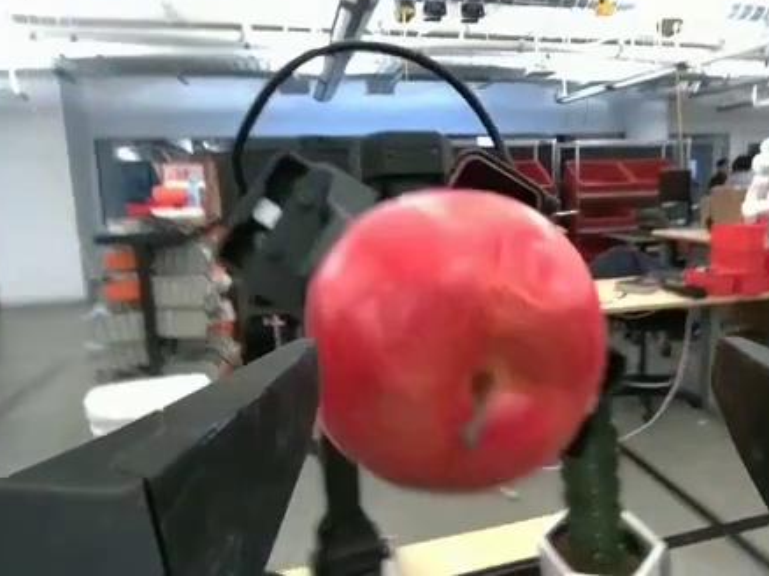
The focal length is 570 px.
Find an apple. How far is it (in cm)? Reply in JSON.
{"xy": [457, 339], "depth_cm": 12.7}
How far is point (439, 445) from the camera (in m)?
0.13
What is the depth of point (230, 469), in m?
0.07
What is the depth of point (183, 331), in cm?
249.6
